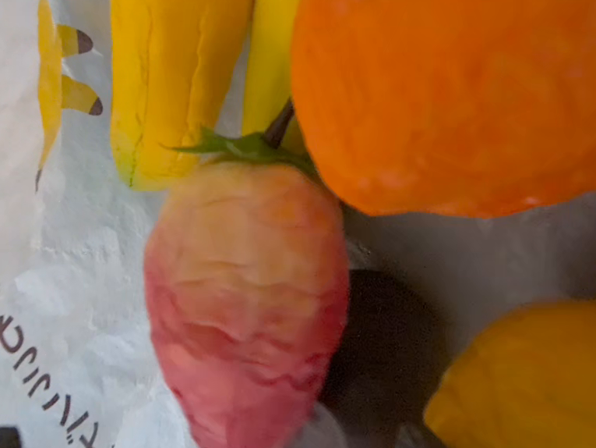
**Question:** Camera distance of the wrinkled pale strawberry seen at <244, 310>? I need it in cm. Answer in JSON.
**Answer:** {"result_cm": 10.8}

**Question:** What's the spatial distance between the point at <587, 437> and the dimpled orange ball seen at <503, 27>? I need it in cm. Answer in JSON.
**Answer:** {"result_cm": 5.9}

**Question:** What is the depth value of the dimpled orange ball seen at <503, 27>? I need it in cm. Answer in JSON.
**Answer:** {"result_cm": 7.0}

**Question:** Tell me how far into the scene the point at <555, 368> sits, measured from the camera. I need it in cm. Answer in JSON.
**Answer:** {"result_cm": 10.0}

**Question:** I want to know how far the point at <451, 288> is from the camera. I need it in cm. Answer in JSON.
**Answer:** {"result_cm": 15.8}

